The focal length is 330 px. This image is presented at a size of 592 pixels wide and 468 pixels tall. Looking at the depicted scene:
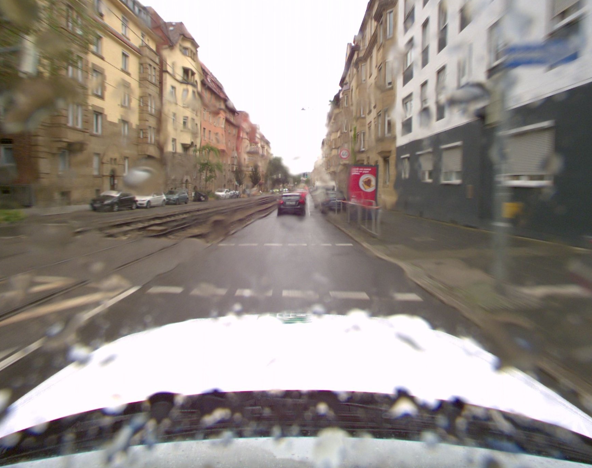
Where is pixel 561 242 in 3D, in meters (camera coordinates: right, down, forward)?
(5.82, 0.13, 7.74)

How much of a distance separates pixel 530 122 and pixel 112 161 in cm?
3004

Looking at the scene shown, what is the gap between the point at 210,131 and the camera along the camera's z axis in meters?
56.9

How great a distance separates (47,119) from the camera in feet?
67.2

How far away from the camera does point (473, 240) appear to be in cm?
863

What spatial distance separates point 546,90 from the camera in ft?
25.6

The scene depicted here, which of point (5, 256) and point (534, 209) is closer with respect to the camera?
point (5, 256)

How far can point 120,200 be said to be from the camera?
70.2ft

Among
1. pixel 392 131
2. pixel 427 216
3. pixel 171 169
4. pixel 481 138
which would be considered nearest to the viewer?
pixel 481 138

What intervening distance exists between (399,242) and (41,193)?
22857mm

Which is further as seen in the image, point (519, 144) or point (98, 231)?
point (98, 231)

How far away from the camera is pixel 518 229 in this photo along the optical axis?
9248mm

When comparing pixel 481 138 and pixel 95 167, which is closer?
pixel 481 138

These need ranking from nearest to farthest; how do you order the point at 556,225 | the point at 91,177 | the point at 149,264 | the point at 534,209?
the point at 149,264, the point at 556,225, the point at 534,209, the point at 91,177

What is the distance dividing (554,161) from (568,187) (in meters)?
0.69

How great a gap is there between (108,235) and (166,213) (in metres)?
9.49

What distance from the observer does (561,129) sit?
291 inches

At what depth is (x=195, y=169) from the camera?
167ft

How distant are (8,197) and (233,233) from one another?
18754mm

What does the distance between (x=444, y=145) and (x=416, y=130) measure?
4200 mm

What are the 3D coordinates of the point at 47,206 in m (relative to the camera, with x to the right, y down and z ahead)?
(-16.74, -1.84, 21.42)

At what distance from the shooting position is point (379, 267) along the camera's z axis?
655 centimetres

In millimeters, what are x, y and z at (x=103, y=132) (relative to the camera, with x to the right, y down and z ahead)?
(-16421, -8501, 26508)
